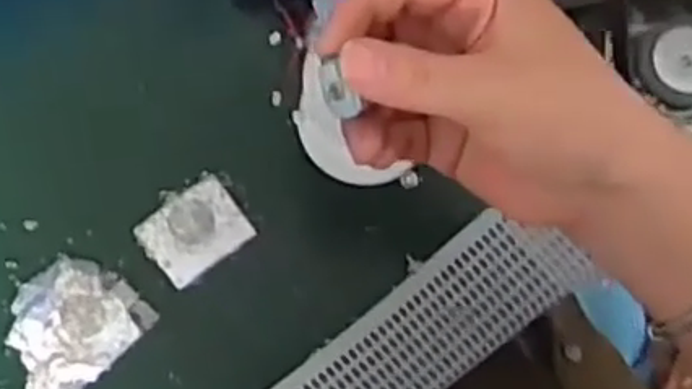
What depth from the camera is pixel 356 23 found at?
327 mm

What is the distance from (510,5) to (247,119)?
0.175m

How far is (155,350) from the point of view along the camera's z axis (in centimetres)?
44.6

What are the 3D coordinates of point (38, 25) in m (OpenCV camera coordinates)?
(-0.147, -0.080, 0.464)

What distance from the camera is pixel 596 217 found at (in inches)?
13.44

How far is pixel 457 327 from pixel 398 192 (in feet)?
0.230

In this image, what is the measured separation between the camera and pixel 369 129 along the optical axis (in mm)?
327

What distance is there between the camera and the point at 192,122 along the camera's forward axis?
1.519 ft

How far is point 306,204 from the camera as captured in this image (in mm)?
460

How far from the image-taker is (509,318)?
0.459m

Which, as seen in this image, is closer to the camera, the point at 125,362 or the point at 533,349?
the point at 125,362

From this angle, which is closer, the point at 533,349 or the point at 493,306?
the point at 493,306

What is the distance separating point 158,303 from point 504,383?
0.801ft

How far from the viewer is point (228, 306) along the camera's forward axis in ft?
1.488

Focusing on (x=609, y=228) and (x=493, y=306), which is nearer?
(x=609, y=228)

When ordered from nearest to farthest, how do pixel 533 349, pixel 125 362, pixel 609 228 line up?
pixel 609 228 < pixel 125 362 < pixel 533 349

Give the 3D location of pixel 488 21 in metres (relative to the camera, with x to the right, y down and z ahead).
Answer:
(0.046, -0.055, 0.321)

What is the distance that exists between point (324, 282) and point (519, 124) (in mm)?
170

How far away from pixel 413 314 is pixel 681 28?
7.22 inches

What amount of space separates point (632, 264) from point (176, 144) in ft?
0.727

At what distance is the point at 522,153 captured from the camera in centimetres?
32.0

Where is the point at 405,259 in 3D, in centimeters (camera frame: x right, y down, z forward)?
(2.8, 3.2, 46.3)

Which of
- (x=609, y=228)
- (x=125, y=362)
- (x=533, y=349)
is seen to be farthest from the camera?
(x=533, y=349)
